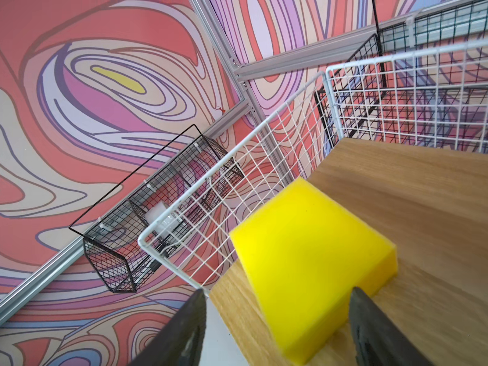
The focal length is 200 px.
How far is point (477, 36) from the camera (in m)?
0.229
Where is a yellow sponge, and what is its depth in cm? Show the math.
Pixel: (303, 253)
Edge pixels: (259, 306), (353, 214)
Span in pixels = sqrt((353 - 259)^2 + (306 - 214)^2) = 132 px
True span: about 7.0 cm
Depth = focal length * true span / span in pixels = 200 * 7.0 / 132 = 10.6 cm
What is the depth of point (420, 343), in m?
0.092
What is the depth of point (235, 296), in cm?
14.7
